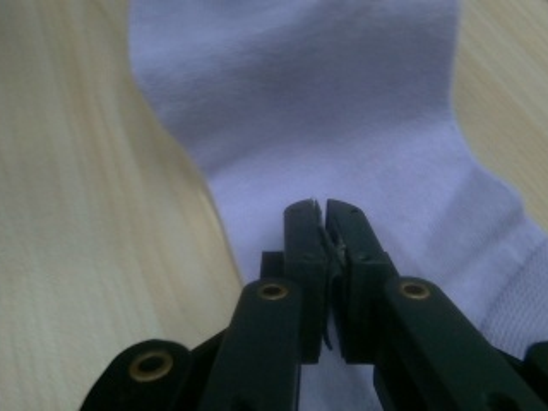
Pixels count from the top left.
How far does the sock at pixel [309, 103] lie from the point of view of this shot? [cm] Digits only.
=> 12.9
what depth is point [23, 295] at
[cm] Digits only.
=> 11.5
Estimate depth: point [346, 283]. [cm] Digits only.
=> 7.0
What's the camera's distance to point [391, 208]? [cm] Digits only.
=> 10.3
